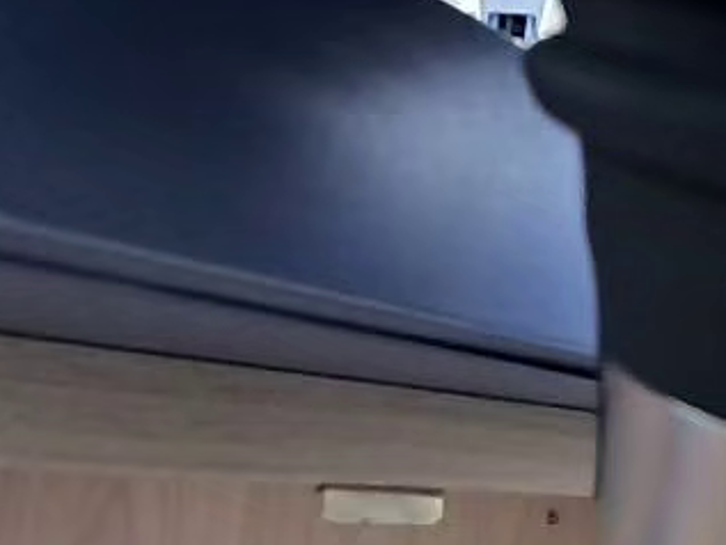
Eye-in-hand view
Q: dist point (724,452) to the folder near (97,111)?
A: Point (724,452) and the folder near (97,111) sit about 0.06 meters from each other.
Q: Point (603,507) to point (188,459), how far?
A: The distance separating point (603,507) and point (188,459) is roughly 0.05 meters.
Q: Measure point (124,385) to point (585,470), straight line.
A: A straight line from point (124,385) to point (585,470) would be 0.08 meters long.
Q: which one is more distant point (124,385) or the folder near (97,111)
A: Checking point (124,385) against the folder near (97,111), the farther from the camera turns out to be point (124,385).
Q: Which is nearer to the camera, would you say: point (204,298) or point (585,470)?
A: Comparing point (204,298) with point (585,470), the nearer to the camera is point (204,298).
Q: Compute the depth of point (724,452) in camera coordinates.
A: Along the camera's viewing axis, point (724,452) is 0.06 meters out.
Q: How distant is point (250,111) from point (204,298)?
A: The actual distance between point (204,298) and point (250,111) is close to 0.02 meters.
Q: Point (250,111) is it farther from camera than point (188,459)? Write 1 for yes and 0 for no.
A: 0
